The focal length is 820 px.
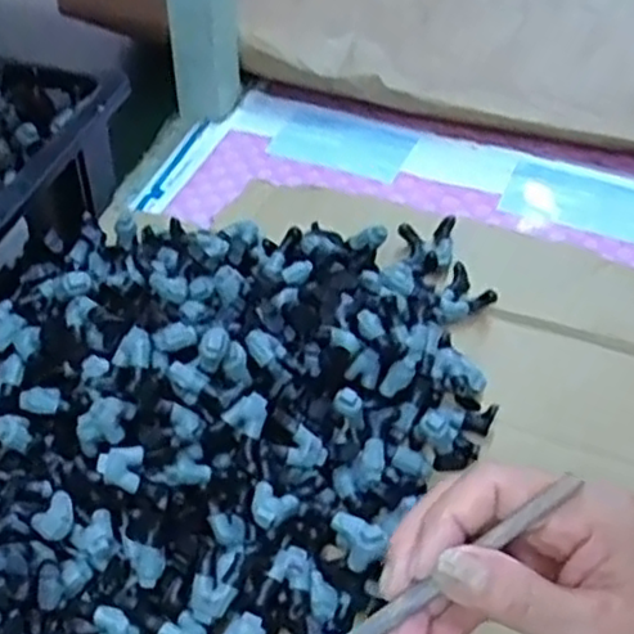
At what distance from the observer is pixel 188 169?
657 mm

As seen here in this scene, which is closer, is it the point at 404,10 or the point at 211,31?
the point at 211,31

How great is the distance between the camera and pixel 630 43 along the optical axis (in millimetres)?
819

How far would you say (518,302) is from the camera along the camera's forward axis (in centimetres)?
53.7

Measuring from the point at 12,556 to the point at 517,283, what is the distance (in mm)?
353

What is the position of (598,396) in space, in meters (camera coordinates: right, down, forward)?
(0.190, 0.055, 0.560)

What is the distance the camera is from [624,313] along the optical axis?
1.783ft

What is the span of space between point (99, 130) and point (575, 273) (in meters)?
0.342

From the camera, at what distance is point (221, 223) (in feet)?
1.979

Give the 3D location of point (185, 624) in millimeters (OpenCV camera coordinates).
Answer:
(-62, 145, 371)

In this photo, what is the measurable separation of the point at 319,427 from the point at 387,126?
34.1 centimetres

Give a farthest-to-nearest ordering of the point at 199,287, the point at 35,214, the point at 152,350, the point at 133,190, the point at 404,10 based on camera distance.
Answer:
the point at 404,10, the point at 133,190, the point at 35,214, the point at 199,287, the point at 152,350

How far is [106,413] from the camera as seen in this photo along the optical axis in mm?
416

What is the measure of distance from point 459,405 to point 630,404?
0.151 meters

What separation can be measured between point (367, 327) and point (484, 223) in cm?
16.7

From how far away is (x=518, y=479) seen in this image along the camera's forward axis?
28.3cm

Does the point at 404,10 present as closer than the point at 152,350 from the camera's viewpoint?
No

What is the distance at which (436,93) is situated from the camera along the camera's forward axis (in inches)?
26.83

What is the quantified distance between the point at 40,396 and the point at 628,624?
318 mm

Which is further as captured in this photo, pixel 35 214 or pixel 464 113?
pixel 464 113

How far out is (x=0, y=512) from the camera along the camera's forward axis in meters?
0.399

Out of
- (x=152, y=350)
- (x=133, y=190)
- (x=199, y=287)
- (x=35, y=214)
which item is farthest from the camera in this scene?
(x=133, y=190)

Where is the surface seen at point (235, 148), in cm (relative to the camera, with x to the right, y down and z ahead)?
(-6.7, -13.5, 68.3)
